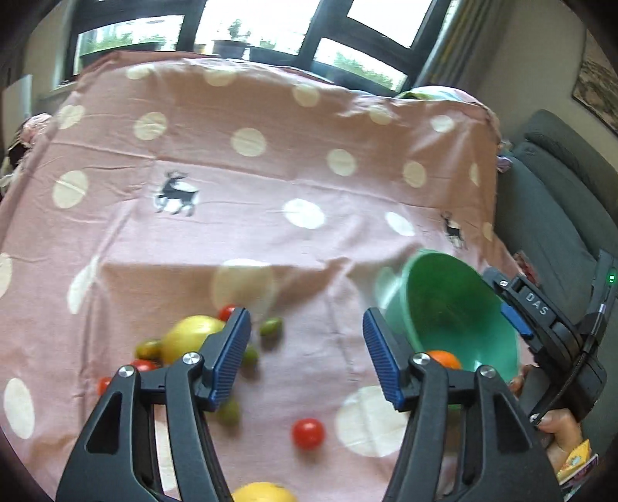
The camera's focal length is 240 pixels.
In this image, is pixel (212,301) over 100 millimeters away from the camera? Answer yes or no. yes
Between pixel (354,209) and pixel (237,192), which is further from where the shot was taken? pixel (354,209)
is pixel (436,236) closer than 200 millimeters to the camera
Answer yes or no. no
If I'm looking through this camera, how far away is pixel (200,324) (millimeters)? Just the number. 157
Depth difference? pixel (400,106) vs. pixel (268,291). [millimeters] Just the number. 289
Work out how far pixel (268,291) is from pixel (237,192). [millimeters] Just the number. 185
